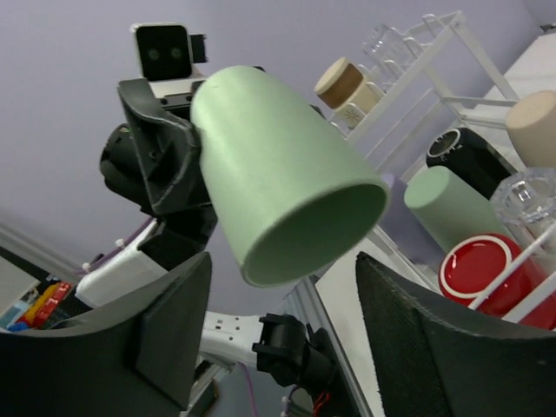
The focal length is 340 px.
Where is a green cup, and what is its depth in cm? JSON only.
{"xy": [296, 197], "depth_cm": 12.9}
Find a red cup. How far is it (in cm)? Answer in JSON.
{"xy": [472, 265], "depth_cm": 32.9}
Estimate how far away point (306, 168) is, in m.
0.136
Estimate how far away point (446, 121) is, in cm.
72.5
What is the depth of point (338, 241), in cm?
17.9
